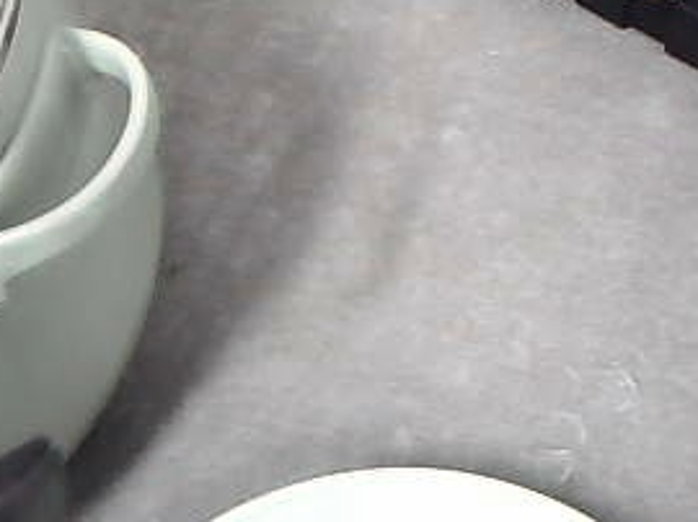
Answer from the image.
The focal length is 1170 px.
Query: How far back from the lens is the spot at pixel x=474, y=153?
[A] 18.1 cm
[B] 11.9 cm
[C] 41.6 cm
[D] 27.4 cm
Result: C
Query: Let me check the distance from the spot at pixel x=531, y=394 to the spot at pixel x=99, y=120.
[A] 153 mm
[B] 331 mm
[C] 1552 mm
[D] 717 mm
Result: A
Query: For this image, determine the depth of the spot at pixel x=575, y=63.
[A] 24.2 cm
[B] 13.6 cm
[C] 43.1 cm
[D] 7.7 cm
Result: C
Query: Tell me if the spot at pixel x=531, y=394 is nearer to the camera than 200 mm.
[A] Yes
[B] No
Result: B
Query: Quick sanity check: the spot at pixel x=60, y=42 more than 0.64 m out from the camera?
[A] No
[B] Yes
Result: A
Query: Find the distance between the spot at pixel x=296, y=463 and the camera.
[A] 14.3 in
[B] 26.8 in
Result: A
